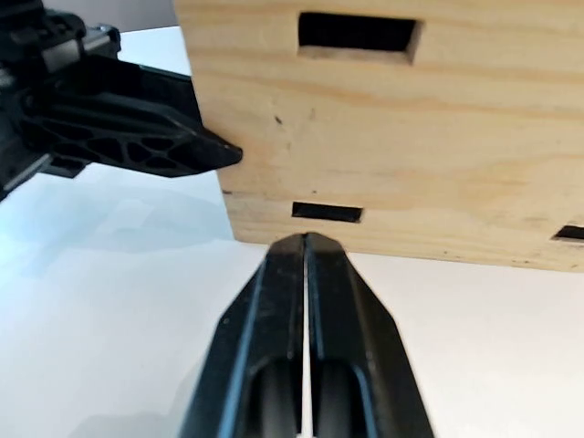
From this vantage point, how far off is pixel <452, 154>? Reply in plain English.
The camera sees pixel <452, 154> at a depth of 11.1 cm.

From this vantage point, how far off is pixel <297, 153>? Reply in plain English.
The camera sees pixel <297, 153> at a depth of 12.0 cm.

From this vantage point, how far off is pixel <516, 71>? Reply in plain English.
The camera sees pixel <516, 71> at a depth of 8.6 cm.

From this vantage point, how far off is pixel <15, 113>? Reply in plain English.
The camera sees pixel <15, 113> at a depth of 11.1 cm.

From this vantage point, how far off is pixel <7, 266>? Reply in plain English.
The camera sees pixel <7, 266> at a depth of 15.5 cm.

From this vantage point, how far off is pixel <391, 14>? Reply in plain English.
The camera sees pixel <391, 14> at a depth of 7.9 cm.

